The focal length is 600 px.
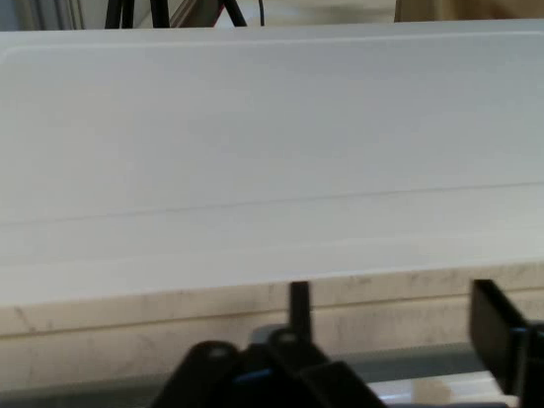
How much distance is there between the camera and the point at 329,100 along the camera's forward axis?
377 mm

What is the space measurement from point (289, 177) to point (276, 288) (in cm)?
8.0

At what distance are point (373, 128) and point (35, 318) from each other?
20.7 centimetres

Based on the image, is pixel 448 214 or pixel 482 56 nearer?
pixel 448 214

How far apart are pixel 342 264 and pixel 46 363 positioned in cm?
12.4

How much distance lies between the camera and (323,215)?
0.889 ft

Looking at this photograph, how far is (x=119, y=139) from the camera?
32.9 centimetres

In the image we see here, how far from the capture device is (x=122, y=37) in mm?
462

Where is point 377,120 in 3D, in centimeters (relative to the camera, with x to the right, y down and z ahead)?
(6.3, -5.0, 35.4)

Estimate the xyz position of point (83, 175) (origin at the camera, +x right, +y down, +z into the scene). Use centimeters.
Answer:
(-9.3, -1.4, 29.9)

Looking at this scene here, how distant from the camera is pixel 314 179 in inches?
11.73

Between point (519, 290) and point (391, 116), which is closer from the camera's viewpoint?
point (519, 290)

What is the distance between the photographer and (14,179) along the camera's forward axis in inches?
11.59

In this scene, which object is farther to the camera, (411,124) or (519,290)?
(411,124)

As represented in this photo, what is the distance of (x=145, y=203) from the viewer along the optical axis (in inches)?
10.98

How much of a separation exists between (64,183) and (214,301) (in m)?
0.108

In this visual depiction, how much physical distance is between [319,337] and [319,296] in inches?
0.91

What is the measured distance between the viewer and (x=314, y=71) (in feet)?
1.368

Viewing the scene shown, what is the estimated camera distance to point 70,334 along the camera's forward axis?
9.25 inches

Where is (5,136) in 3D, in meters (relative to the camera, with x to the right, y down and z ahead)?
(-0.144, -0.036, 0.330)

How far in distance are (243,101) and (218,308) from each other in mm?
173
